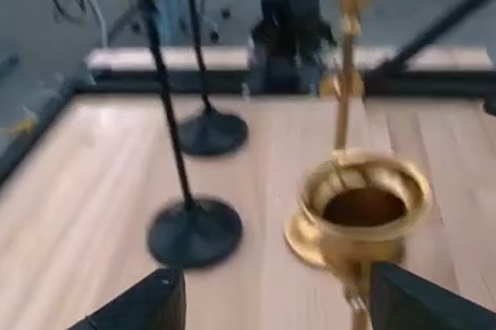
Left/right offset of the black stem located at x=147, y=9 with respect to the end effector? Maybe 5.5 cm left.
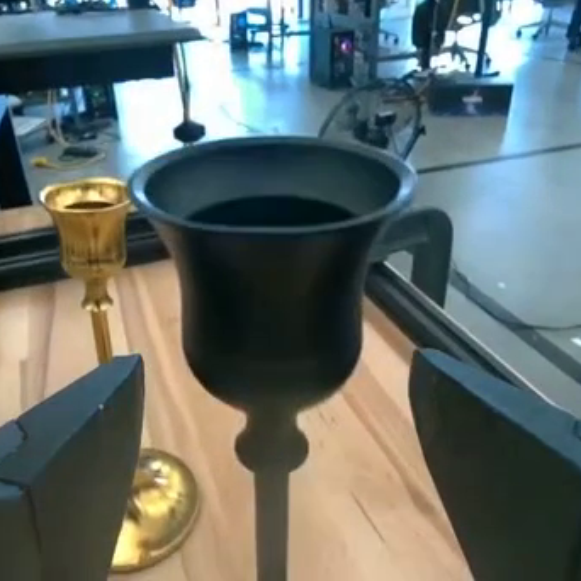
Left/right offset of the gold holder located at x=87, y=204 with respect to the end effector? Maybe 6.1 cm left.
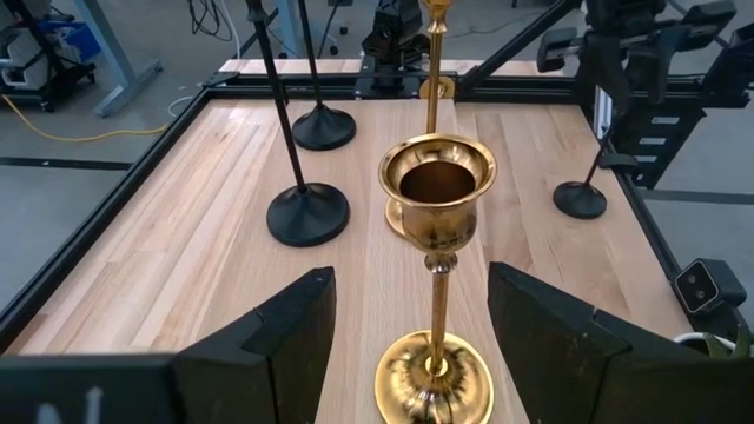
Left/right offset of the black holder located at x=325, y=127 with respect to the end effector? Maybe 6.8 cm left.
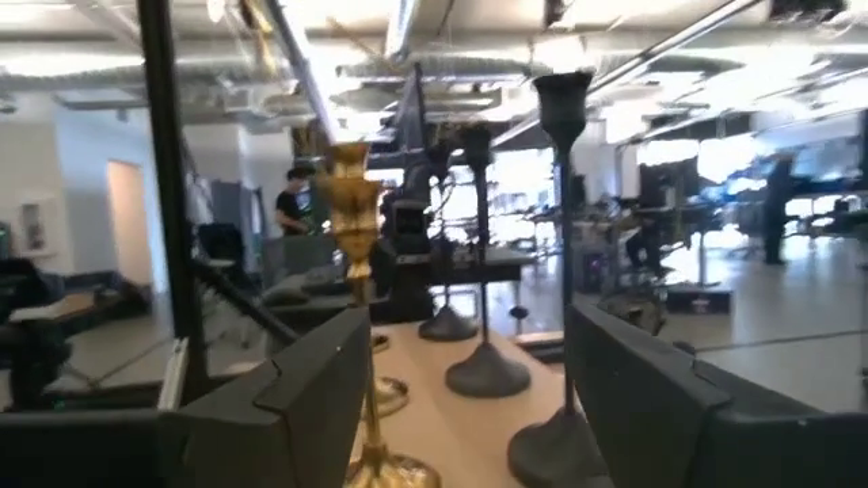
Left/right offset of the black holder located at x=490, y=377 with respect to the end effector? Maybe 3.5 cm right.
